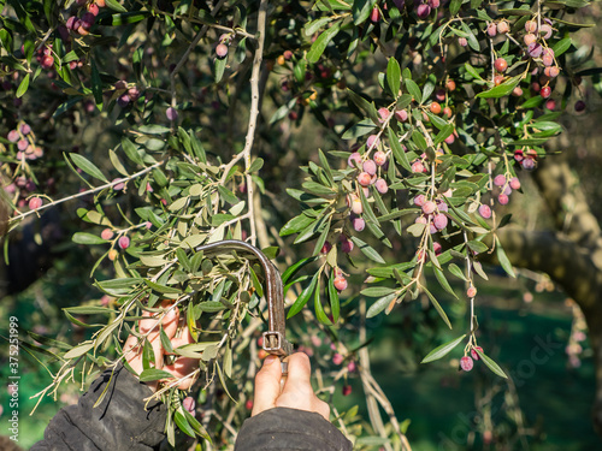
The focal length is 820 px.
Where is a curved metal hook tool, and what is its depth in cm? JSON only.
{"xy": [271, 297], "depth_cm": 83.5}
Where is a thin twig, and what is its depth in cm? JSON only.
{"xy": [87, 191], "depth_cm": 98.1}
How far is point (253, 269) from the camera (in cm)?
90.1
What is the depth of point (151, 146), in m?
1.03
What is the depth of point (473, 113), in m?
0.98
